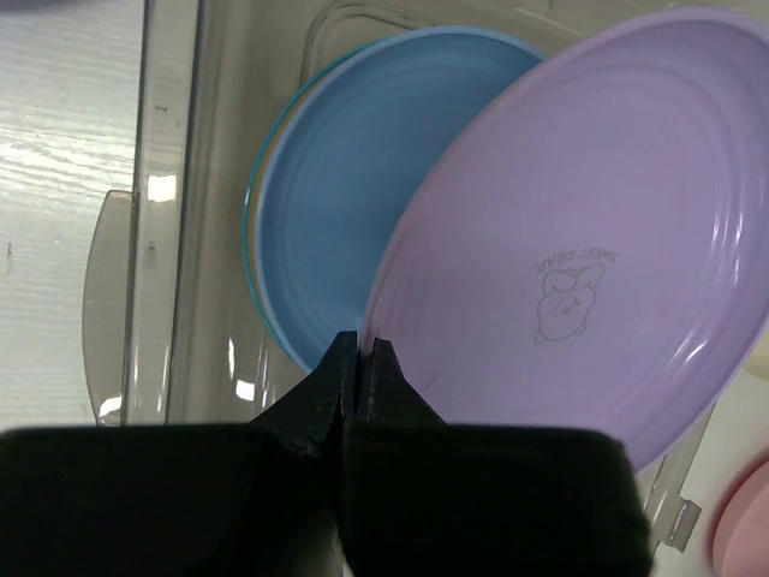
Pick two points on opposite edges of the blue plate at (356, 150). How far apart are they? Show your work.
Physical size ≈ 15.7 cm
Edges: (264, 313), (458, 26)
Size in pixels = √((458 - 264)² + (313 - 26)²) = 346 px
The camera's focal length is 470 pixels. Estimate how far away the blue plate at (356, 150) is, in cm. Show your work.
Depth = focal length · physical size / size in pixels = 470 · 15.7 / 346 = 21.3 cm
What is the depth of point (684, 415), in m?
0.222
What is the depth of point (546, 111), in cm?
13.8
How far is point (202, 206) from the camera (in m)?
0.248
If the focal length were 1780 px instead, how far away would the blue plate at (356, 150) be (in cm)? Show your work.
Depth = focal length · physical size / size in pixels = 1780 · 15.7 / 346 = 80.8 cm
